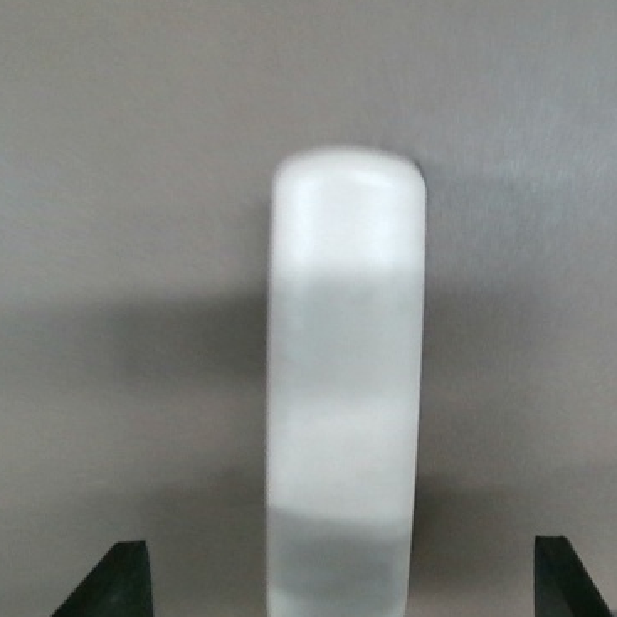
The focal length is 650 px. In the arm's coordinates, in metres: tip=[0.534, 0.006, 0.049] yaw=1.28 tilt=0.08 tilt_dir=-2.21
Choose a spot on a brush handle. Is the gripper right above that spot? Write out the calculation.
Brush handle: at (345, 411)
Where the gripper would land: (343, 546)
Gap right in the image ≈ 0.001 m
Gap up in the image ≈ 0.036 m
Image right, in the arm's axes = (cos(yaw), sin(yaw)) = (cos(1.28), sin(1.28)) = (0.287, 0.958)
Image up, in the arm's axes = (-sin(yaw), cos(yaw)) = (-0.958, 0.287)
Move = gap right · image right + gap up · image up = 0.001 · (0.287, 0.958) + 0.036 · (-0.958, 0.287) = (-0.034, 0.011) m
New position = tip + move = (0.534, 0.006) + (-0.034, 0.011) = (0.500, 0.017) m
Distance to move = √((-0.034)² + 0.011²) = 0.036 m
Lined up (within 0.02 m)? 0.036 ≥ 0.02, so no
